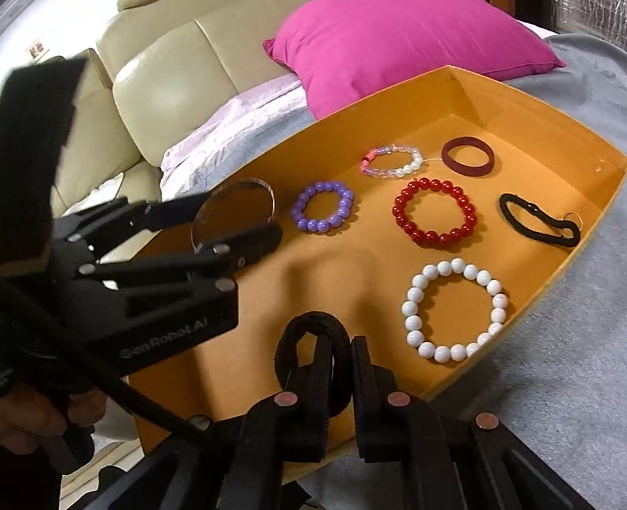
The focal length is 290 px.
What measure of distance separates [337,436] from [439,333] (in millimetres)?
83

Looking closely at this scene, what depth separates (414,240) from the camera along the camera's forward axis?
181 mm

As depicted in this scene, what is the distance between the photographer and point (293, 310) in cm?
19.1

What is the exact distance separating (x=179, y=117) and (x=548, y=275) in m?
0.596

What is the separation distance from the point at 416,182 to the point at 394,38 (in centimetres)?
18.8

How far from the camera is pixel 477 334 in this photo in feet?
0.454

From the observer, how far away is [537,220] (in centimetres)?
15.8

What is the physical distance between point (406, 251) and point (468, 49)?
0.270 m

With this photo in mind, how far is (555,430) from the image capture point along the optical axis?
0.089 meters

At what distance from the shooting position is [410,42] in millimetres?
238

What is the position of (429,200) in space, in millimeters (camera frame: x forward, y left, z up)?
(199, -86, 41)

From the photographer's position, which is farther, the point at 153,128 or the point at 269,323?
the point at 153,128

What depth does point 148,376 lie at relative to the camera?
0.160 meters

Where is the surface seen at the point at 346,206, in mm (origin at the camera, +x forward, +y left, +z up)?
(217, -25, 37)

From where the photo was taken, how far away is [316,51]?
28.3 cm

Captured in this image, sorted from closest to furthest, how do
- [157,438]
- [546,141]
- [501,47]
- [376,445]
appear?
1. [376,445]
2. [157,438]
3. [546,141]
4. [501,47]

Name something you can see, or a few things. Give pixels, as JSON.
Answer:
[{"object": "black fabric hair band", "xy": [307, 320]}]

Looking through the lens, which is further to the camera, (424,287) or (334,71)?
(334,71)
